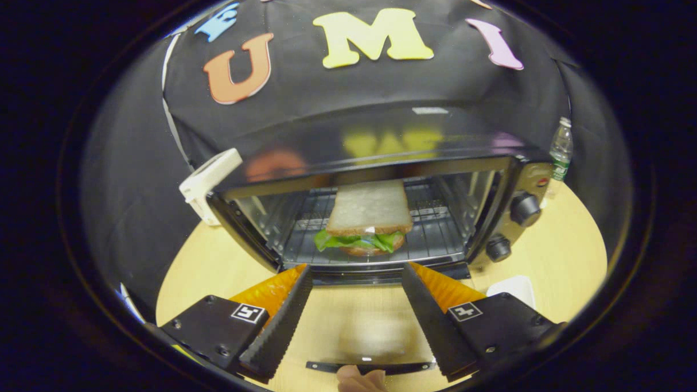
(1) Need depth of the spot at (334, 287) from the camera.
Solution: 10.0 inches
(2) Is the spot at (429, 291) less than 1.9 inches from the camera?
Solution: no
(3) If I'm looking through this camera, how far away is the spot at (237, 225)?
Solution: 7.1 inches
(4) Report the depth value at the spot at (265, 294).
Solution: 3.7 inches
